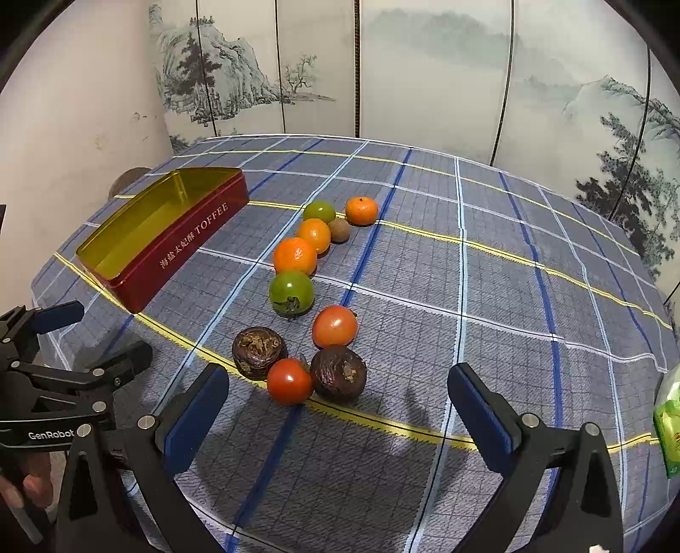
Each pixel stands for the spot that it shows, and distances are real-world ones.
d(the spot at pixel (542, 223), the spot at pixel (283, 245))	40.6 centimetres
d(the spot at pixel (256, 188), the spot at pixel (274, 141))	27.6 centimetres
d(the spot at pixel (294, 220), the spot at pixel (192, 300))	15.6 centimetres
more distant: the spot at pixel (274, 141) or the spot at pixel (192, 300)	the spot at pixel (274, 141)
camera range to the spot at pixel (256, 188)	38.1 centimetres
